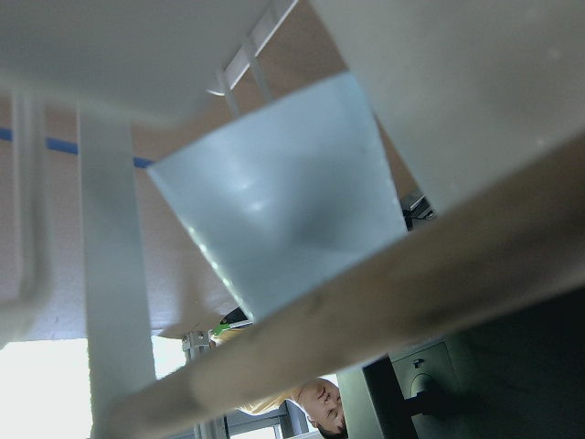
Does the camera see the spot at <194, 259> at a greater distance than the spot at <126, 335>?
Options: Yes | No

Yes

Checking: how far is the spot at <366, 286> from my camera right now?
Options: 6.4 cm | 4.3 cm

6.4 cm

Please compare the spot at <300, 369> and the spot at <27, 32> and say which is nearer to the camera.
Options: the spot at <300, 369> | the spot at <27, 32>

the spot at <300, 369>

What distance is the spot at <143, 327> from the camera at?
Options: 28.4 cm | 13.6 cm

13.6 cm

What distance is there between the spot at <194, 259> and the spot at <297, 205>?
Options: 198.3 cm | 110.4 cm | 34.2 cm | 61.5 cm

34.2 cm

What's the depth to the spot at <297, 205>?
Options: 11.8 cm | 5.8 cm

11.8 cm

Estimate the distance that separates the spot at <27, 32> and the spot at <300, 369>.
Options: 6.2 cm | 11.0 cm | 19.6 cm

11.0 cm

